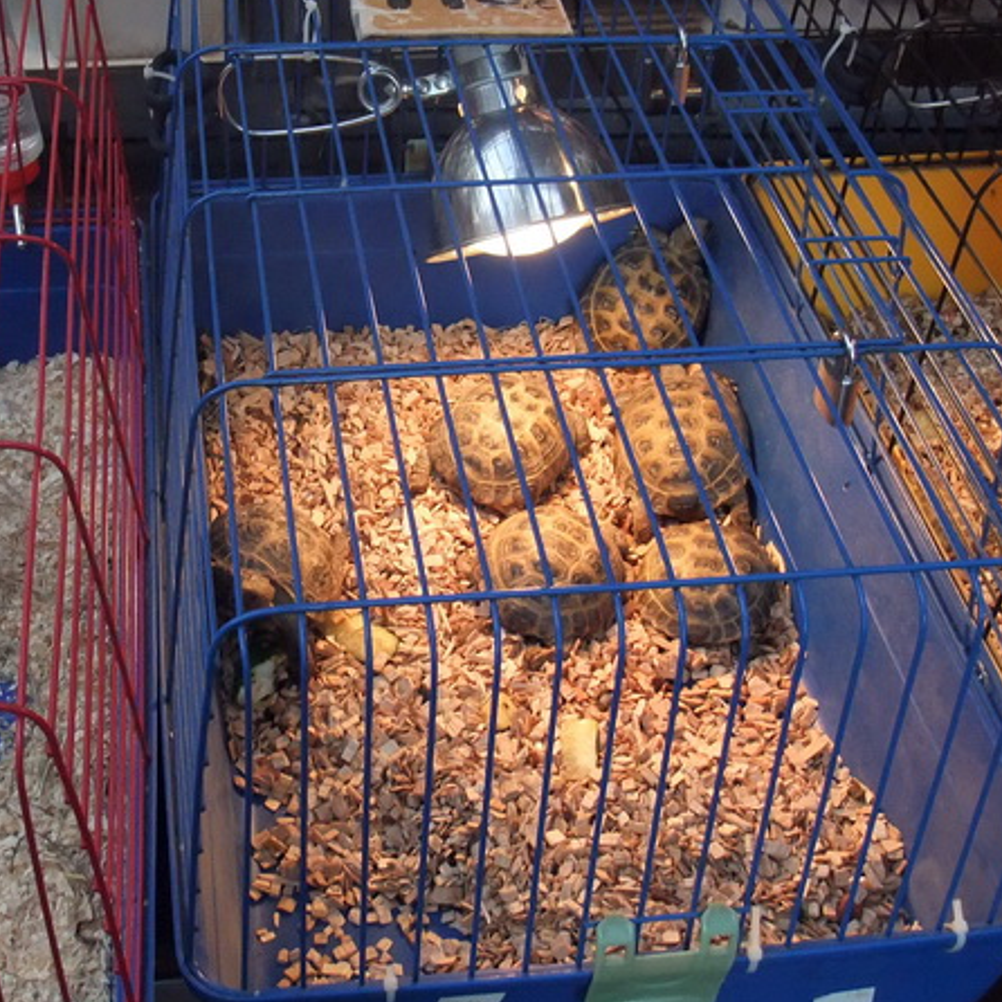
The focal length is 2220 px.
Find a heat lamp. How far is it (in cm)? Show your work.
Position in the image: (515, 162)
Opposite edges: (470, 41), (549, 248)
Apparent size = √((549 − 470)² + (248 − 41)²) = 222 px
Real size ≈ 14.5 cm
Depth = focal length × real size ÷ apparent size = 2220 × 14.5 ÷ 222 = 145.0 cm
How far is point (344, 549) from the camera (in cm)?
156.5
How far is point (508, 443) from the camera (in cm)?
153.0
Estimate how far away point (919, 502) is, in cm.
143.2
